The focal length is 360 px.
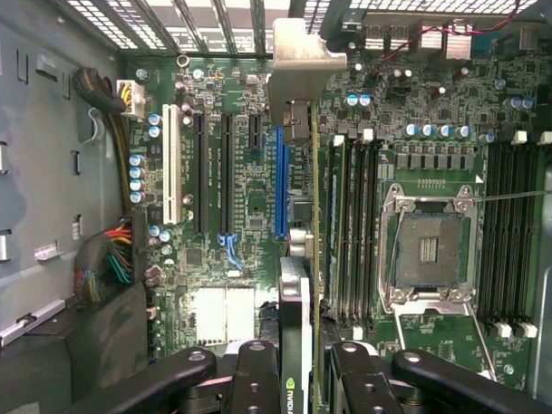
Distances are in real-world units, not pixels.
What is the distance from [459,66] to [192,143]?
208mm

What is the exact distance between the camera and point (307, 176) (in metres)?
0.272

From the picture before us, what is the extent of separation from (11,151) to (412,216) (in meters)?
0.254

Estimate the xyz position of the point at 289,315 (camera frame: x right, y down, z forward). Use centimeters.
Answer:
(0.5, 4.1, 13.3)

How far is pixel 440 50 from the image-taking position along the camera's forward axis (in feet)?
0.794

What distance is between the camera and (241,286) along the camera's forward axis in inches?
10.94

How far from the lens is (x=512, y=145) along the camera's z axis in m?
0.264

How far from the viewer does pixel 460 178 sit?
0.275m

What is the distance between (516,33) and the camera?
0.811ft

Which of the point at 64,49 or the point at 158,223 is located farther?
the point at 158,223

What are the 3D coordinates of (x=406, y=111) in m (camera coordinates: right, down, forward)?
(0.099, -0.072, 0.270)

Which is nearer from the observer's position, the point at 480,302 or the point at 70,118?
the point at 70,118

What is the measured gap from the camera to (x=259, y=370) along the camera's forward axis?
3.68 inches

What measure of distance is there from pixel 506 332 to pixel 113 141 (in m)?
0.328

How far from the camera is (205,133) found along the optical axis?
26.6 centimetres

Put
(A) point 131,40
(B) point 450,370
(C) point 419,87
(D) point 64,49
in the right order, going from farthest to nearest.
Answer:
(C) point 419,87
(A) point 131,40
(D) point 64,49
(B) point 450,370

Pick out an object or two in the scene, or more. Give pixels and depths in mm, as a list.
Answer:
- green motherboard [248, 215]: 274 mm

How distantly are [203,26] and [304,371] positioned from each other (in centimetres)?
19.8
